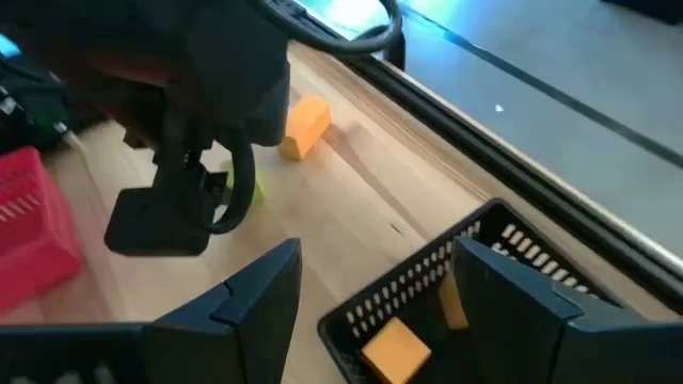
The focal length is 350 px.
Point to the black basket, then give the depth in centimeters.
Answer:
[428, 271], 24.4 centimeters

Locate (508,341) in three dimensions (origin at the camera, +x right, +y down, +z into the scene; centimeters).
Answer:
(3.5, 3.2, 7.5)

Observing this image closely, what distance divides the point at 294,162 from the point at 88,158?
0.727 feet

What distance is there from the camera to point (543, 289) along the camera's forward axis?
0.070 metres

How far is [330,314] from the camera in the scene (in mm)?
207

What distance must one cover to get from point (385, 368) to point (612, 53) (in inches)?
92.89

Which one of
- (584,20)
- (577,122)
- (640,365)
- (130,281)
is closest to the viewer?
(640,365)

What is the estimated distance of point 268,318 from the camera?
76 millimetres

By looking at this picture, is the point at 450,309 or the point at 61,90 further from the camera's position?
the point at 61,90

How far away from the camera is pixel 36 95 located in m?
0.372

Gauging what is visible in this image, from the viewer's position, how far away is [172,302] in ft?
0.884

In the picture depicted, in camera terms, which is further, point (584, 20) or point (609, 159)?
point (584, 20)

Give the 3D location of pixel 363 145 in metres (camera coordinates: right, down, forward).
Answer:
(0.016, -0.049, 0.358)

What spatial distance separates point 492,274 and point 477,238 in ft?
0.606

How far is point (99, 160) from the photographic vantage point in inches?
14.20

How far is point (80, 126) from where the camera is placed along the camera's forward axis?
0.382m

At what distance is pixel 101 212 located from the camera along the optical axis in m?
0.322

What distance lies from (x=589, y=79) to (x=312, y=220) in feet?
6.647
